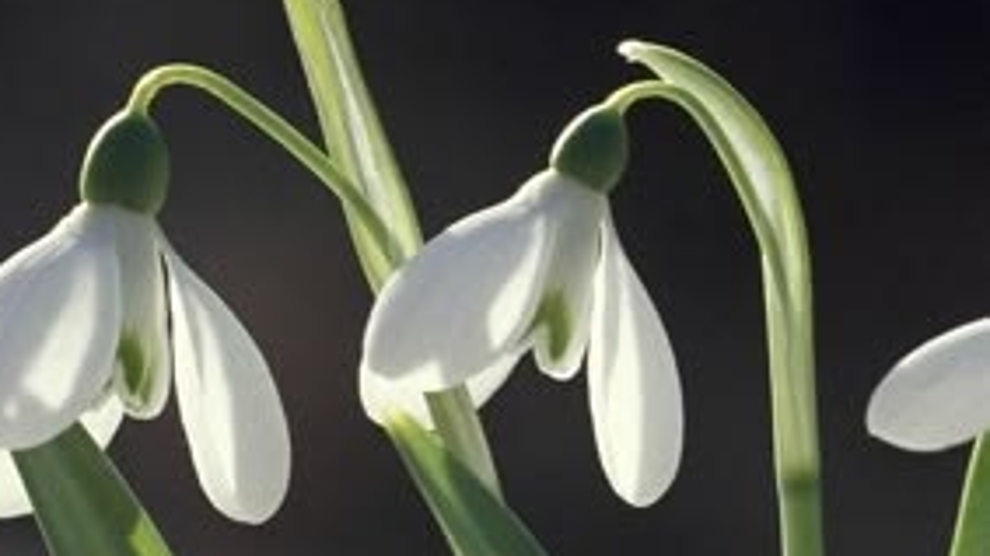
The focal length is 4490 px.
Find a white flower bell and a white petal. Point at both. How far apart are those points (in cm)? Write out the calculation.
White flower bell: at (110, 347), depth ≈ 29.9 cm
White petal: at (631, 382), depth ≈ 31.7 cm
Difference across the image ≈ 3.7 cm
Depth difference = 31.7 - 29.9 = 1.8 cm
Straight-line distance = sqrt(difference across the image^2 + depth difference^2) = sqrt(3.7^2 + 1.8^2) = 4.1 cm
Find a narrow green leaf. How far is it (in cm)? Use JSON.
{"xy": [453, 424], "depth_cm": 33.0}
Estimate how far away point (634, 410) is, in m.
0.32
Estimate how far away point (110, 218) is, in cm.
30.4
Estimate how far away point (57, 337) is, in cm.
29.8
